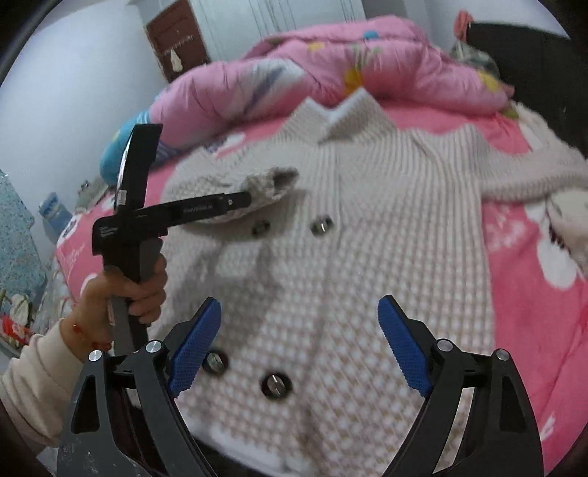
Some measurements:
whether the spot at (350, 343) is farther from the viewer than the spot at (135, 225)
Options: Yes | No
Yes

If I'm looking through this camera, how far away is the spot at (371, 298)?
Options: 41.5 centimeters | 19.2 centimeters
19.2 centimeters

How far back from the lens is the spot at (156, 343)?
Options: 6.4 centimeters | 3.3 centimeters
6.4 centimeters

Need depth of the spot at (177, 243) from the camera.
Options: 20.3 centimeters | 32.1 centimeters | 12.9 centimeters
32.1 centimeters

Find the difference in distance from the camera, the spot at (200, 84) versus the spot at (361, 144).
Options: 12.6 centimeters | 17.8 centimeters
12.6 centimeters

